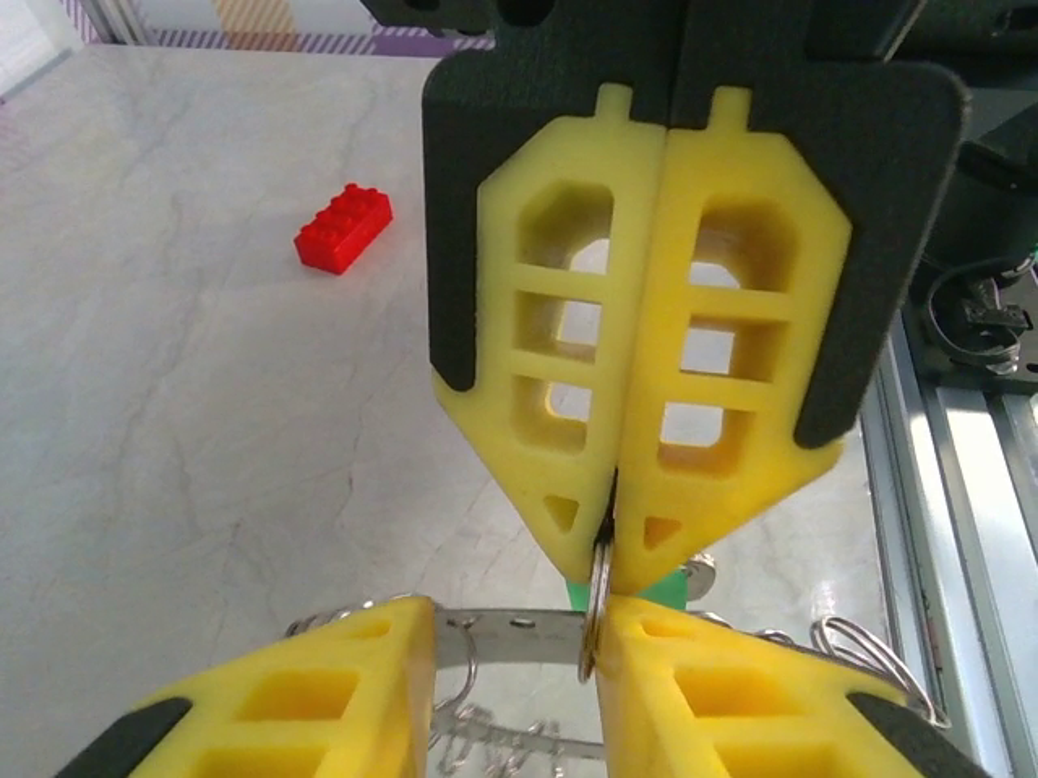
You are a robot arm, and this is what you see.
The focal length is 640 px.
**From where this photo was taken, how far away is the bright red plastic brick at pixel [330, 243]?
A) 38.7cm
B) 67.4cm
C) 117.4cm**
A) 38.7cm

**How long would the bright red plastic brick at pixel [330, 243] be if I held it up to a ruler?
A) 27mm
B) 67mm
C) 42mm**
B) 67mm

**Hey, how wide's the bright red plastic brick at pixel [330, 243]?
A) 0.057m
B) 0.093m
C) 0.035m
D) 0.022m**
C) 0.035m

